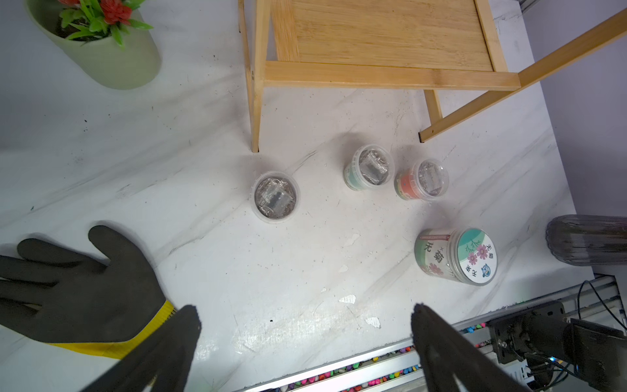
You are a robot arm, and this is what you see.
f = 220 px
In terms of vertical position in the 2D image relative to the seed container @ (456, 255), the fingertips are further down.
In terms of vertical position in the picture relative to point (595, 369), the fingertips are further up.
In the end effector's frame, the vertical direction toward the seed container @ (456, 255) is down.
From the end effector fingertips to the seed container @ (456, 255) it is 325 millimetres.
